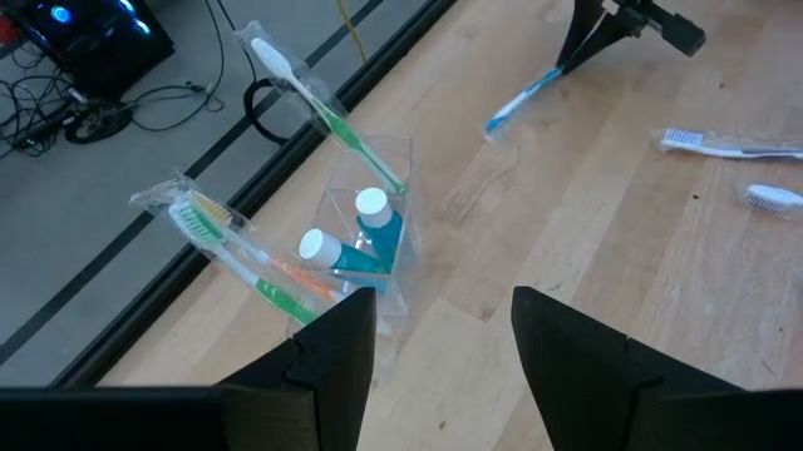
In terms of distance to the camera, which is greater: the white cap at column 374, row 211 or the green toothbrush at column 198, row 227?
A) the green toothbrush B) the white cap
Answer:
B
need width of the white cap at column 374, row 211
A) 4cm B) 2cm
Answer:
B
